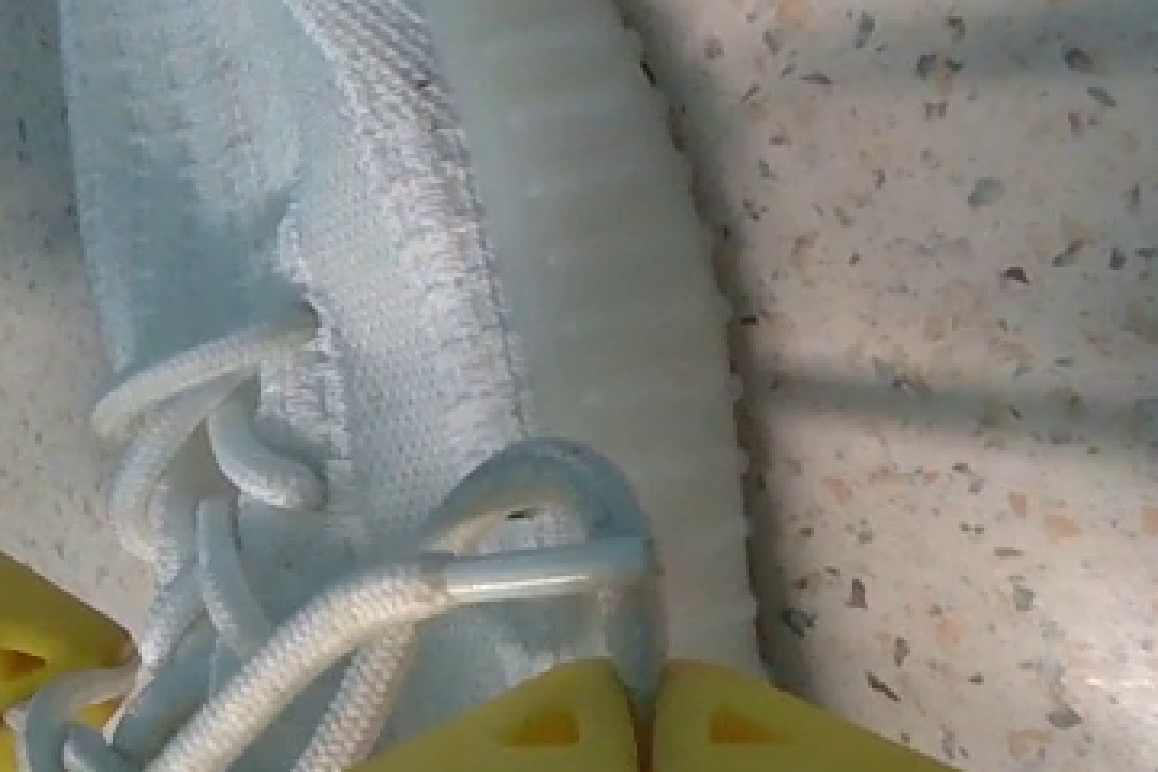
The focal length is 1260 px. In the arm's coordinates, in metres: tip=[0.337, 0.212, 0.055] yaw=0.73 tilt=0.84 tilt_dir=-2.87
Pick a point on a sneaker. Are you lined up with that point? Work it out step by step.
Sneaker: pixel (394, 239)
Where the gripper would land if it went straight down: (971, 575)
Gap right in the picture ≈ -0.053 m
Gap up in the picture ≈ 0.032 m
Picture right, in the arm's axes = (cos(yaw), sin(yaw)) = (cos(0.73), sin(0.73)) = (0.745, 0.667)
Picture up, in the arm's axes = (-sin(yaw), cos(yaw)) = (-0.667, 0.745)
Move = gap right * picture right + gap up * picture up = -0.053 * (0.745, 0.667) + 0.032 * (-0.667, 0.745) = (-0.061, -0.012) m
Goal = tip + move = (0.337, 0.212) + (-0.061, -0.012) = (0.276, 0.200) m
Length of the move = sqrt((-0.061)^2 + (-0.012)^2) = 0.062 m
Lined up (within 0.02 m)? 0.062 >= 0.02, so no
